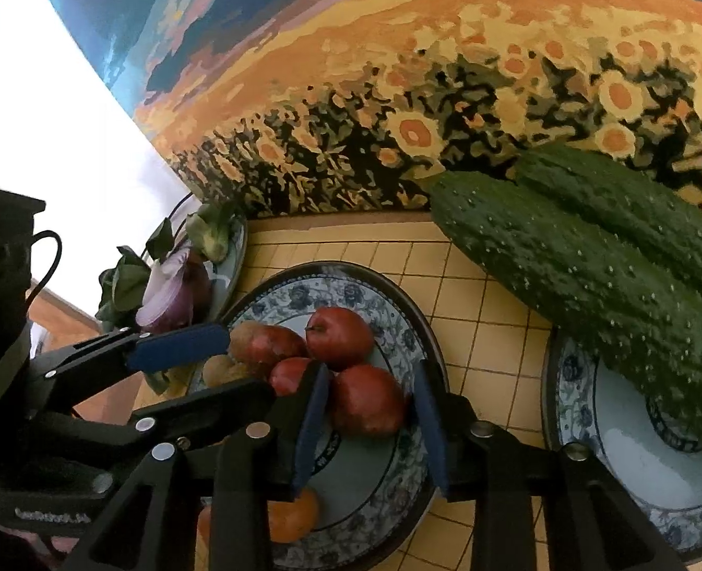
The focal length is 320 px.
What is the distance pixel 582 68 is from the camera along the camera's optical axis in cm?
7.8

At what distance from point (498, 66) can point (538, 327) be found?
114 mm

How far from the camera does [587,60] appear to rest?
0.243ft

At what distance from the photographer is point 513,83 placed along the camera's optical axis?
102 mm

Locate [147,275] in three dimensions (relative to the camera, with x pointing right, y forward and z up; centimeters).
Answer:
(-19.0, 25.6, 0.9)

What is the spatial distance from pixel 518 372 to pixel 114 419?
1.396ft

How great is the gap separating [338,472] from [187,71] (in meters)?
0.263

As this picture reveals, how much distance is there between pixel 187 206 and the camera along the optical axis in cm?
38.5

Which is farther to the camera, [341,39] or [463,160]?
[463,160]

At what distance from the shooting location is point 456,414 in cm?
8.5

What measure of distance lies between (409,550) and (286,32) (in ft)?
0.815

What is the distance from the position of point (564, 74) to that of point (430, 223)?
0.117 m

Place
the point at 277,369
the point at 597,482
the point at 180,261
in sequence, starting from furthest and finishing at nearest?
the point at 180,261 > the point at 277,369 > the point at 597,482

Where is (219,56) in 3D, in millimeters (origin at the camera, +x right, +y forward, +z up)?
(-83, 148, 140)

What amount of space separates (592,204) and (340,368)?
0.407ft

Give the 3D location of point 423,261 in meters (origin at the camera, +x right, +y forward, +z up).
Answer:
(0.040, 0.174, 0.013)

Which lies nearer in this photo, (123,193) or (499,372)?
(499,372)

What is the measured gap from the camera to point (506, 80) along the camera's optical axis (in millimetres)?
103

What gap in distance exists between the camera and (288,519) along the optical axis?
0.105m

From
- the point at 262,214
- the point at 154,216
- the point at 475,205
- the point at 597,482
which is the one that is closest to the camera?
the point at 597,482

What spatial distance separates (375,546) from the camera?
3.78 inches

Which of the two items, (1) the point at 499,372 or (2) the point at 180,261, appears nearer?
(1) the point at 499,372

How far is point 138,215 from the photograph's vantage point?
14.96 inches
